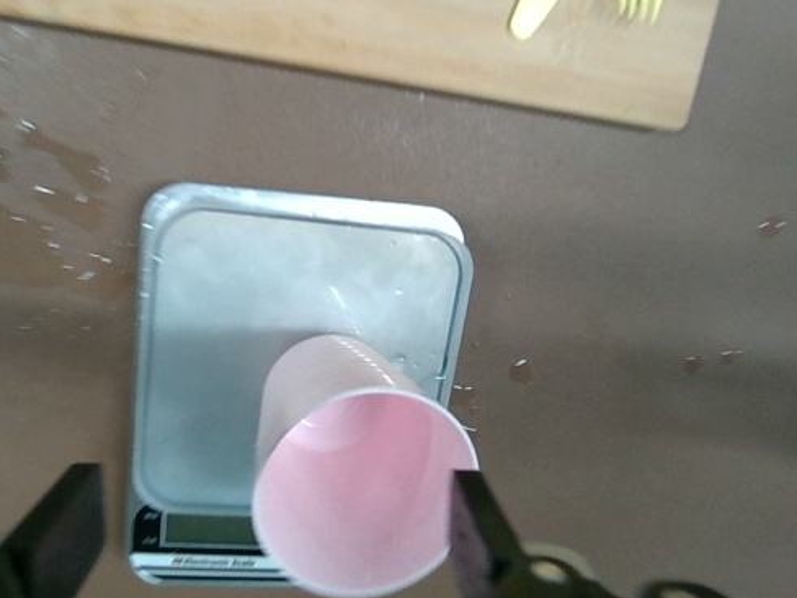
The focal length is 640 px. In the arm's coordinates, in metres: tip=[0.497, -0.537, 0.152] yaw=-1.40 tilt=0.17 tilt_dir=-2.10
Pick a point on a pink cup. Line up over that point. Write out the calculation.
Pink cup: pixel (361, 453)
Spot straight below the gripper: (258, 357)
Gap right in the picture ≈ 0.045 m
Gap up in the picture ≈ -0.044 m
Picture right, in the arm's axes = (cos(yaw), sin(yaw)) = (cos(-1.40), sin(-1.40)) = (0.170, -0.985)
Picture up, in the arm's axes = (-sin(yaw), cos(yaw)) = (0.985, 0.170)
Move = gap right × picture right + gap up × picture up = 0.045 × (0.170, -0.985) + (-0.044) × (0.985, 0.170) = (-0.036, -0.052) m
New position = tip + move = (0.497, -0.537) + (-0.036, -0.052) = (0.461, -0.589) m
Distance to move = √((-0.036)² + (-0.052)²) = 0.063 m
Already lined up (within 0.02 m)? 0.063 ≥ 0.02, so no
